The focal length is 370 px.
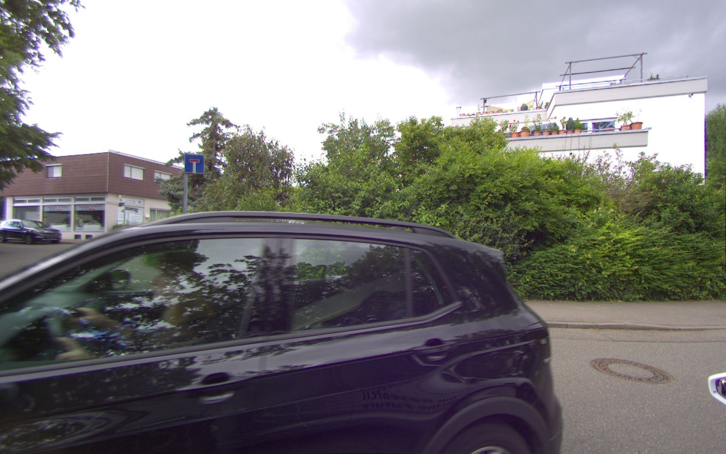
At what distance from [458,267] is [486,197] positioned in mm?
6311

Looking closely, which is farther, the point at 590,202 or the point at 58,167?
the point at 58,167

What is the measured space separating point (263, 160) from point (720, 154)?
3024 centimetres

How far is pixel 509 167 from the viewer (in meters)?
8.86

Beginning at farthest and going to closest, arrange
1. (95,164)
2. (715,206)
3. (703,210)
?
1. (95,164)
2. (715,206)
3. (703,210)

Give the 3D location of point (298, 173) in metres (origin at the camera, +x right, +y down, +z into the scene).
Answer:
(-1.66, -1.35, 9.20)

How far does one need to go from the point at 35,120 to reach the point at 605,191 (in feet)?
108

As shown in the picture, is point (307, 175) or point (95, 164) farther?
point (95, 164)

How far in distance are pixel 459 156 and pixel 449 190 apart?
0.98m

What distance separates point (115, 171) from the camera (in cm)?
3076

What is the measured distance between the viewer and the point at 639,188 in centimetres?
957

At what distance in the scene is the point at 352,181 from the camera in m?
8.98

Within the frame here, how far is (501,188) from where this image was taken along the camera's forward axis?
26.8ft

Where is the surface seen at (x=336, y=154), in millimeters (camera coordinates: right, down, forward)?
(-825, -2033, 10500)

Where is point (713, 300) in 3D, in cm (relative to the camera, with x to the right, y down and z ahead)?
(825, 162, 884)

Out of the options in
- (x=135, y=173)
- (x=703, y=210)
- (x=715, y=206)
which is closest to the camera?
(x=703, y=210)

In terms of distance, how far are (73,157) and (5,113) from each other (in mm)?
11116

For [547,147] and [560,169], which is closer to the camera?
[560,169]

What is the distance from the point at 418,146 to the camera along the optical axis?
10177mm

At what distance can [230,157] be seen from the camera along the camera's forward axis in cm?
1286

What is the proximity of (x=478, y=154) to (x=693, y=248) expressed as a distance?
5.56 meters

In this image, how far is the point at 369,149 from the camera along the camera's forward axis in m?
9.96

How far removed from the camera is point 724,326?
6545mm
